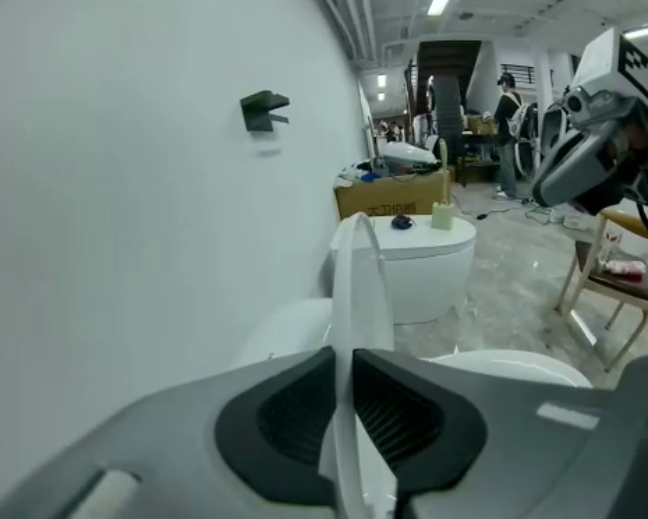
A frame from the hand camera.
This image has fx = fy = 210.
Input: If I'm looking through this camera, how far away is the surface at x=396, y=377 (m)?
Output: That's 0.08 m.
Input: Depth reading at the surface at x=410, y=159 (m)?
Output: That's 1.39 m.
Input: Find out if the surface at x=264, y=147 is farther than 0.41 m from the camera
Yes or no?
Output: yes
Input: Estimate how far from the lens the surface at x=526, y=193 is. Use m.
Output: 2.34 m from the camera.
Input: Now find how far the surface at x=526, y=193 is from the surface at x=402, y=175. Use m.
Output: About 2.78 m.
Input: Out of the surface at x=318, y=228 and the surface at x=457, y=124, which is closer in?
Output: Looks like the surface at x=318, y=228.
